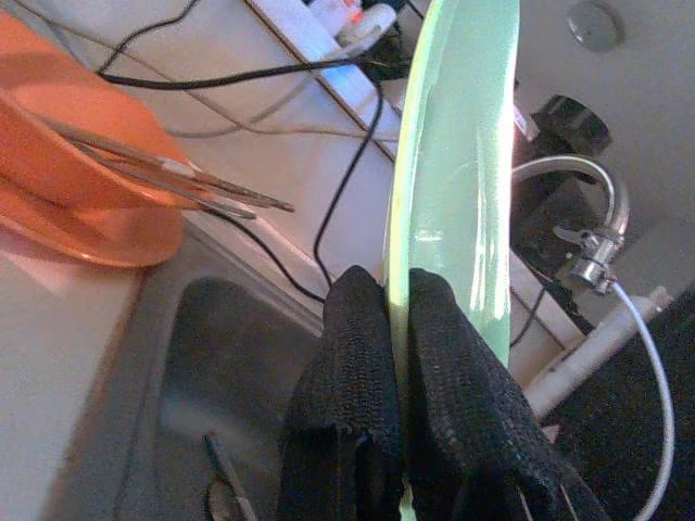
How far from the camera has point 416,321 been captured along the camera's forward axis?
7.5cm

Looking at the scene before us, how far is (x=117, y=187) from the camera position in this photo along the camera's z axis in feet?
0.81

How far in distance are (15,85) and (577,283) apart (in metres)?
0.46

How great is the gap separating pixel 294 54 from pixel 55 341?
0.37 metres

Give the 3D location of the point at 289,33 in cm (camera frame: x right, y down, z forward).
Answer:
(-6.2, -23.5, 43.8)

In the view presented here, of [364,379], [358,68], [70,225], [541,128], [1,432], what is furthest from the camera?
[541,128]

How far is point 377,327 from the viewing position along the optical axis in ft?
0.24

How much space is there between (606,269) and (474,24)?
0.964ft

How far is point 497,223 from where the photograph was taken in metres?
0.20

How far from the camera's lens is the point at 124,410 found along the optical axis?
0.20 m

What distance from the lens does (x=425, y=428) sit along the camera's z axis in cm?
6.3

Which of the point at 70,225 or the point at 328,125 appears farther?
the point at 328,125

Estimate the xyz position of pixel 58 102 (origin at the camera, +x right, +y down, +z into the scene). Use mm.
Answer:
(-208, -116, 308)

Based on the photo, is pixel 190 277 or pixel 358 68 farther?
pixel 358 68

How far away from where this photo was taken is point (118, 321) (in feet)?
0.83

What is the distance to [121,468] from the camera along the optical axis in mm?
180

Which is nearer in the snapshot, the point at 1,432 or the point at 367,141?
the point at 1,432

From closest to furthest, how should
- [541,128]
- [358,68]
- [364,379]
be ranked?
[364,379] < [358,68] < [541,128]

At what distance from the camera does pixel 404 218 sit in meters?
0.08

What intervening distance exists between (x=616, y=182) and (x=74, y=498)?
0.46 metres

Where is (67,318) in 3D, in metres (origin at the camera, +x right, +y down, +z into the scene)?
(-0.145, 0.027, 0.223)

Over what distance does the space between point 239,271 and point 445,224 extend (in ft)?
1.03

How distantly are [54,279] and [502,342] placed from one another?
23.7cm
